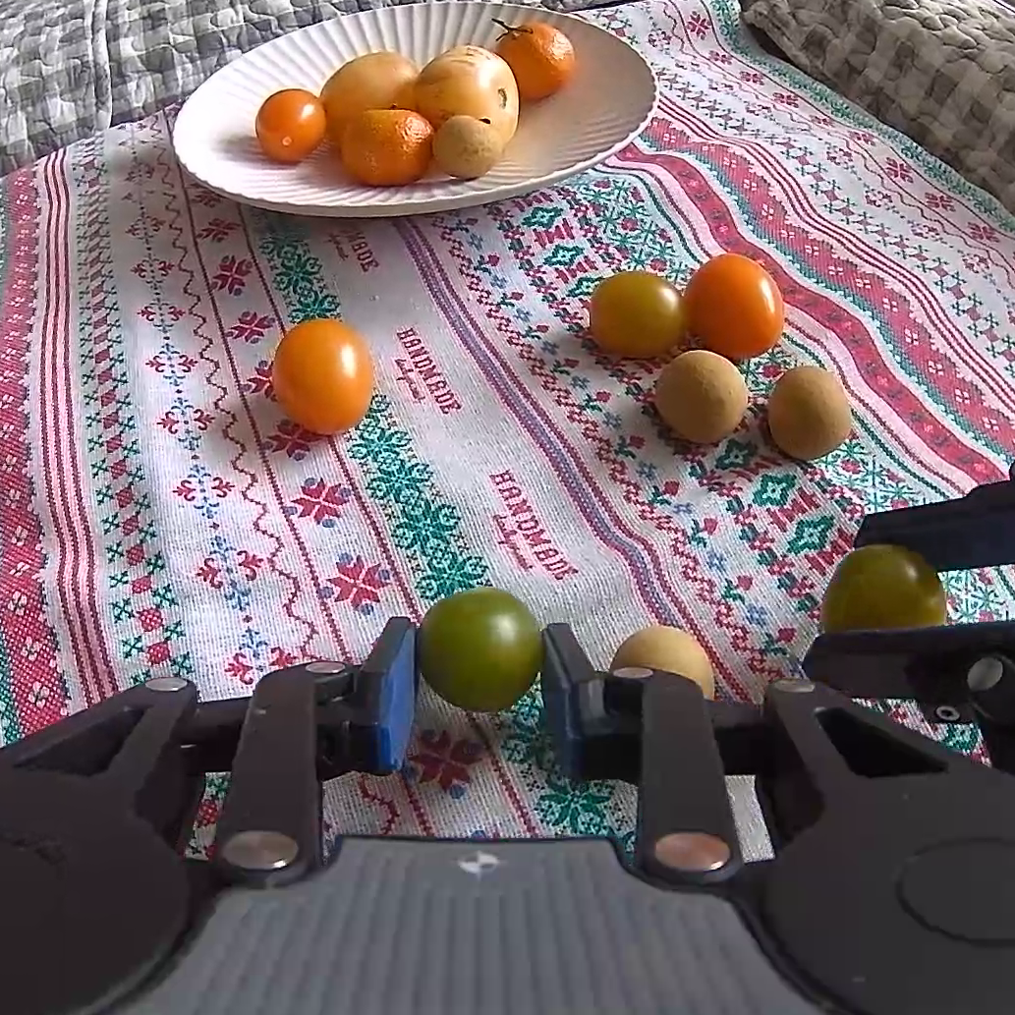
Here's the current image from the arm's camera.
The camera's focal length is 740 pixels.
* **the white plate depth estimate (centimeters):** 27.9
* **viewer distance to the dark green tomato at [482, 649] (centimeters):** 14.7
* **closest to lens, the grey checked quilt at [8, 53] or the lone orange tomato at [322, 374]:** lone orange tomato
* **breadth of the lone orange tomato at [322, 374] (centimeters):** 3.1
* **width (the olive tomato at [637, 313]) (centimeters):** 3.0
